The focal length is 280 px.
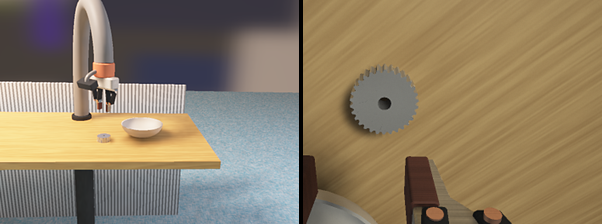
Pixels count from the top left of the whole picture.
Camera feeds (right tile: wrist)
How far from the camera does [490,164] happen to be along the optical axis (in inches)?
10.20

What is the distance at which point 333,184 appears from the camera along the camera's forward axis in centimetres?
22.9

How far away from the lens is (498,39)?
21.8 cm

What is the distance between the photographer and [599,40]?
23.8 cm

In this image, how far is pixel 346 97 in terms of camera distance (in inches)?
8.04

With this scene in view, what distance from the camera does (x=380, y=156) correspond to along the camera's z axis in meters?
0.23

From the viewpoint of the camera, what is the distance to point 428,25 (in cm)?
20.1

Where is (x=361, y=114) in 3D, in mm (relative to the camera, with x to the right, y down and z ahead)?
(-67, 2, 192)

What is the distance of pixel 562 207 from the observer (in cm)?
29.8

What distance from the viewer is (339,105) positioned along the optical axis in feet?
0.67
